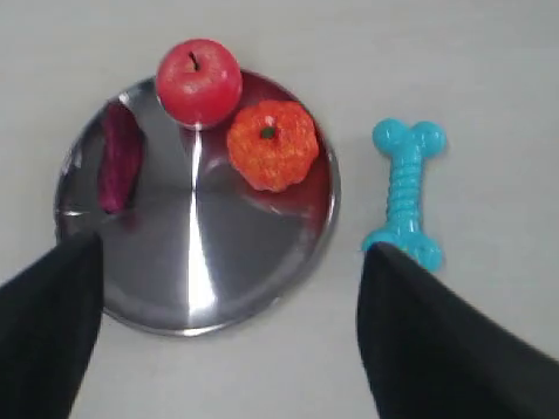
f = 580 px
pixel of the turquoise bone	(406, 192)
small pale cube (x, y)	No small pale cube visible.
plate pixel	(199, 274)
